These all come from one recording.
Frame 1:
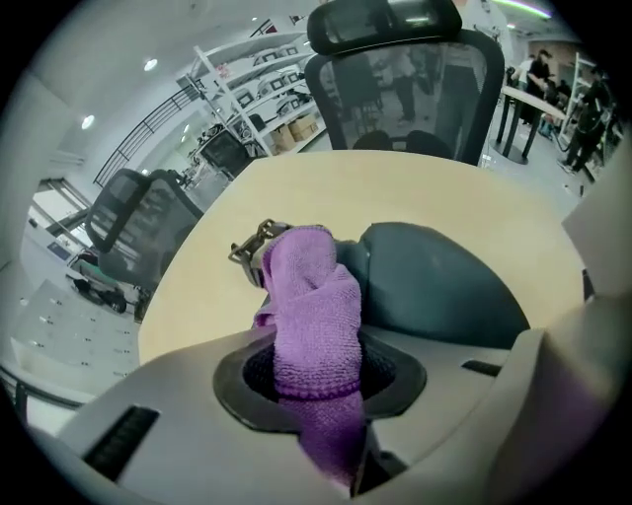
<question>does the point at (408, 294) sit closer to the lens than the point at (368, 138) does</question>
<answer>yes</answer>
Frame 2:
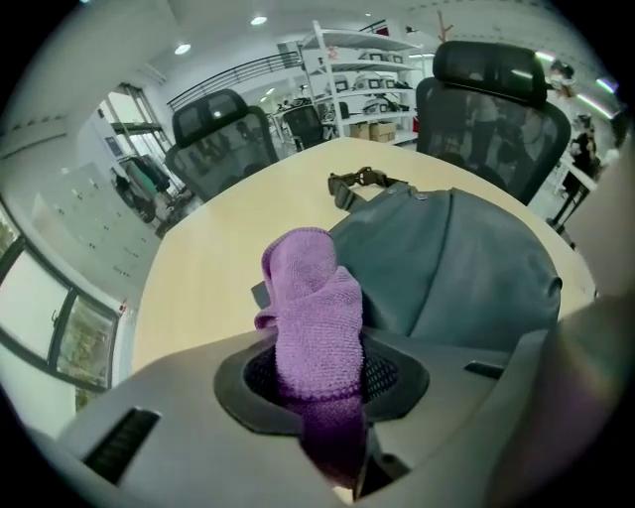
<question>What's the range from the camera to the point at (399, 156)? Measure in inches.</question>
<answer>~14.9in</answer>
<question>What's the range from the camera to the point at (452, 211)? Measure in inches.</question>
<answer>~5.0in</answer>
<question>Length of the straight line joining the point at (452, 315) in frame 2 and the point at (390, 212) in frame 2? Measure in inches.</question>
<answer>~5.8in</answer>
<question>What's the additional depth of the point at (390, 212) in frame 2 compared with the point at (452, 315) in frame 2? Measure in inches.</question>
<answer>~4.4in</answer>
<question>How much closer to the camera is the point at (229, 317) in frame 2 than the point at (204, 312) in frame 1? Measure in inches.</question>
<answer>2.1in</answer>
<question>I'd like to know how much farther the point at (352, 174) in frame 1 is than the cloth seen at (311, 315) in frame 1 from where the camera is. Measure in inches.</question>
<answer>~7.8in</answer>
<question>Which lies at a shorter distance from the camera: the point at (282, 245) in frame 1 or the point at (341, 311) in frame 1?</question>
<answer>the point at (341, 311) in frame 1</answer>
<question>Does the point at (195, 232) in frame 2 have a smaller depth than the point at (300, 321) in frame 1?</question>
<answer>no</answer>
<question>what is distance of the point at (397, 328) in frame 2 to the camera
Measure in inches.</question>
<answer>~3.4in</answer>
